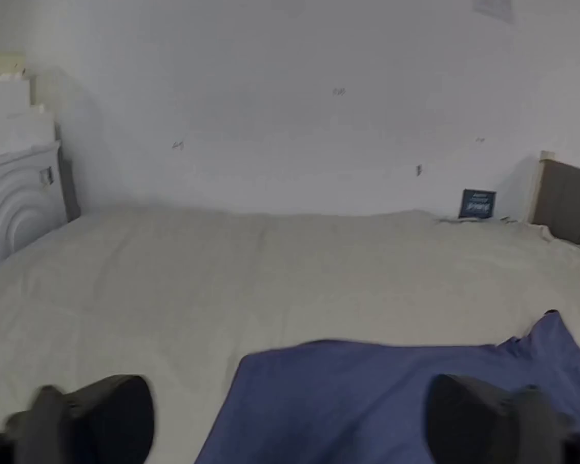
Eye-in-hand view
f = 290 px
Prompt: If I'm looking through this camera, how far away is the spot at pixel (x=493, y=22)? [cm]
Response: 81 centimetres

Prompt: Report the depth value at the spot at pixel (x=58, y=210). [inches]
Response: 42 inches

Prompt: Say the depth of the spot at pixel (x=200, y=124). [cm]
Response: 108 centimetres

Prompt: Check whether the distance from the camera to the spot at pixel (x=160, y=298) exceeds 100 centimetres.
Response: no

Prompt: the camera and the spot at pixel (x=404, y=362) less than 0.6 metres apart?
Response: yes

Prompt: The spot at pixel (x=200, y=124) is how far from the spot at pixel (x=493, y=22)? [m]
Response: 1.31 metres

